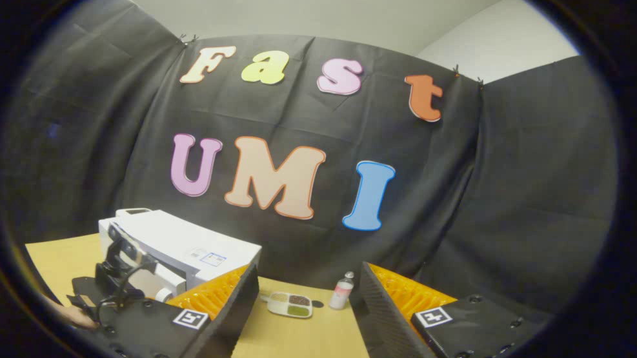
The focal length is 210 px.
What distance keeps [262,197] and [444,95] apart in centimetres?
103.2

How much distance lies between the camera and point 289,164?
0.813 meters

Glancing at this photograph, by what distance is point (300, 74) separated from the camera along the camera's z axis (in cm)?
84.4

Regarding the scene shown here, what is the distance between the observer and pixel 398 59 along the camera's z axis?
86.0 centimetres

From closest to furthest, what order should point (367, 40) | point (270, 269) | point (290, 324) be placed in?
point (290, 324) < point (270, 269) < point (367, 40)

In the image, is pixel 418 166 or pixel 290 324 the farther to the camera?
pixel 418 166

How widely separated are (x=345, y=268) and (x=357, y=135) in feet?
2.068

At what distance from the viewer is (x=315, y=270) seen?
2.650ft

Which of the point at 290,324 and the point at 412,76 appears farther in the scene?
the point at 412,76

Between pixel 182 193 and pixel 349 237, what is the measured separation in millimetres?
771

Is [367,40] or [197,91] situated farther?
[367,40]

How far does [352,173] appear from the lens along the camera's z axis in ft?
2.696

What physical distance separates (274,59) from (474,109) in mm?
1044

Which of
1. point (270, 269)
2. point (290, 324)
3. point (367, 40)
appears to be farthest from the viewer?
point (367, 40)

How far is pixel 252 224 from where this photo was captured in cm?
80.5

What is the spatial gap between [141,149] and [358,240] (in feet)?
3.996

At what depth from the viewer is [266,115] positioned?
2.700 ft

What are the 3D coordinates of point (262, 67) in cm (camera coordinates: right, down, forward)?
(-26.2, -61.0, 84.1)

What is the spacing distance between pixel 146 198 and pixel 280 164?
75.0 cm

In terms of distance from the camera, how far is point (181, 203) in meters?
0.792

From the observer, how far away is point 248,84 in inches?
32.94

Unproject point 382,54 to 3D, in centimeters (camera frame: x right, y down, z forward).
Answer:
(33.9, -73.2, 86.2)

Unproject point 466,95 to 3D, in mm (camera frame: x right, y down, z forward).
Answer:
(779, -492, 792)
